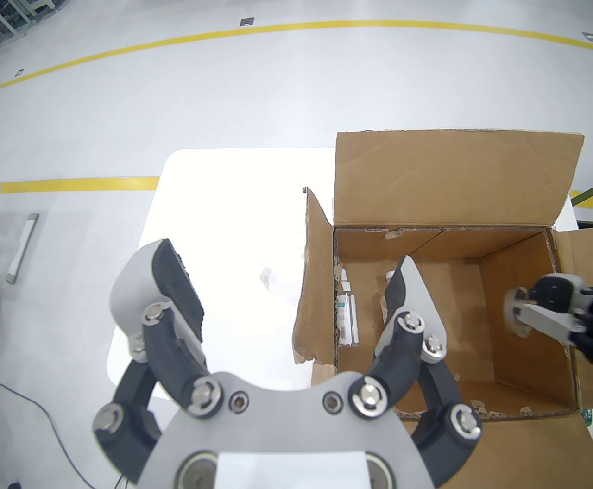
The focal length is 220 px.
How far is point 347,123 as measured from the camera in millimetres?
1308

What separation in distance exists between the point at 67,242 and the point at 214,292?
1446mm

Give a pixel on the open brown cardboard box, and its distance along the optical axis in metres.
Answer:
(463, 185), 0.271 metres

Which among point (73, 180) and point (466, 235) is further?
point (73, 180)

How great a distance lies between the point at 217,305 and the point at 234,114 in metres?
1.400

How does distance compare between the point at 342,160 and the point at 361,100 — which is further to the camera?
the point at 361,100

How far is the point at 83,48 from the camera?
195.9 centimetres

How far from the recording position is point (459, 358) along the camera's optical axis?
38.0 cm

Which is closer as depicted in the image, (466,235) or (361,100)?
(466,235)

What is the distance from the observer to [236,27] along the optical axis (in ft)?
5.656

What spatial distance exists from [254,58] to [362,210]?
188.6 cm

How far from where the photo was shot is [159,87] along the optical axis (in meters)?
1.598

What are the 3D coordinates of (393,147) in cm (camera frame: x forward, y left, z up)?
(26.2, -12.5, 12.0)

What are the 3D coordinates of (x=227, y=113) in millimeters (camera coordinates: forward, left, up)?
(1440, 410, 889)

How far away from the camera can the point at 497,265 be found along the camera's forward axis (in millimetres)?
376

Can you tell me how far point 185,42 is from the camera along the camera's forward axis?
1739 millimetres

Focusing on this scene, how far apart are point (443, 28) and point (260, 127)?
1.608m

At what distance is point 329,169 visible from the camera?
1.743ft

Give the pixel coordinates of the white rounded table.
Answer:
(222, 209)
